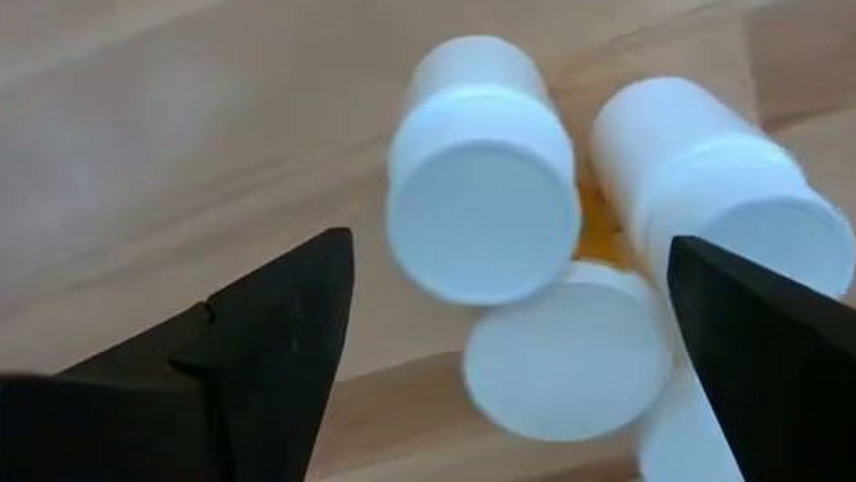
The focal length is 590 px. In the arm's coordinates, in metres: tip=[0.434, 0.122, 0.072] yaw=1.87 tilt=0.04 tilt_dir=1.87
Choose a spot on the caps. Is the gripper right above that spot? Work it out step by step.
Caps: pixel (483, 201)
Spot straight below the gripper: (522, 264)
Gap right in the image ≈ -0.007 m
Gap up in the image ≈ 0.014 m
Image right, in the arm's axes = (cos(yaw), sin(yaw)) = (cos(1.87), sin(1.87)) = (-0.295, 0.956)
Image up, in the arm's axes = (-sin(yaw), cos(yaw)) = (-0.956, -0.295)
Move = gap right * image right + gap up * image up = -0.007 * (-0.295, 0.956) + 0.014 * (-0.956, -0.295) = (-0.011, -0.011) m
New position = tip + move = (0.434, 0.122) + (-0.011, -0.011) = (0.423, 0.111) m
Distance to move = sqrt((-0.011)^2 + (-0.011)^2) = 0.016 m
Lined up (within 0.02 m)? 0.016 < 0.02, so yes
